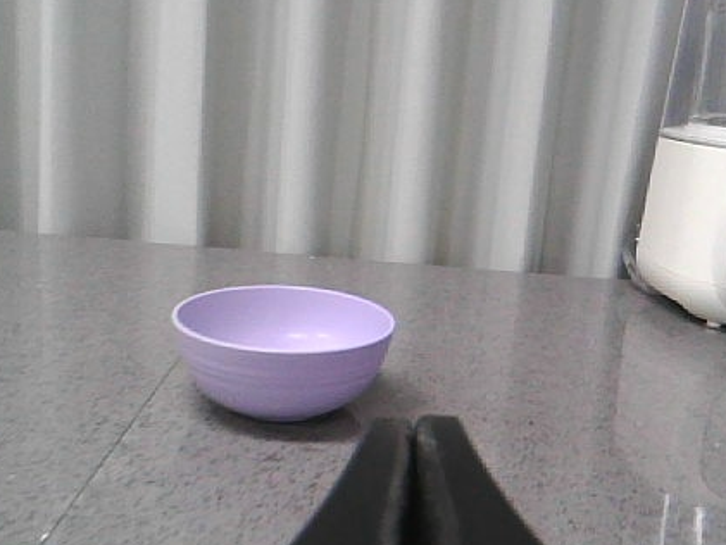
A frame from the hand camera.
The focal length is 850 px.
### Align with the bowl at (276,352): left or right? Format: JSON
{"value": "left"}

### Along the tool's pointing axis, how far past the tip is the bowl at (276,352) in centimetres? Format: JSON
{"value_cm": 30.9}

